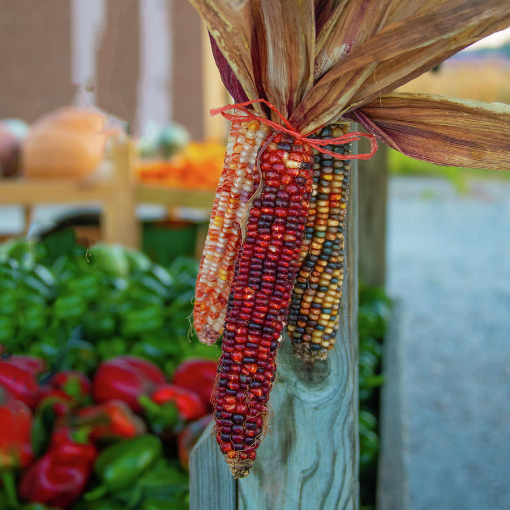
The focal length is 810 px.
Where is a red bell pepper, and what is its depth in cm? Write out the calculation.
Position in the image: (110, 420)
Opposite edges: (73, 417), (144, 424)
Size in the image = √((144 − 73)² + (424 − 417)²) = 71 px
Physical size ≈ 8.0 cm
Distance from the camera = focal length × physical size ÷ size in the image = 810 × 8.0 ÷ 71 = 91.3 cm
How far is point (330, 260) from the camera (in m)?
0.62
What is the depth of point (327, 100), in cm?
59.1
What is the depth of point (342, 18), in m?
0.58
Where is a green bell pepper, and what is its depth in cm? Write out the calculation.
Position in the image: (124, 464)
Opposite edges: (83, 496), (157, 438)
Size in the image = √((157 − 83)² + (496 − 438)²) = 94 px
Physical size ≈ 9.9 cm
Distance from the camera = focal length × physical size ÷ size in the image = 810 × 9.9 ÷ 94 = 85.3 cm
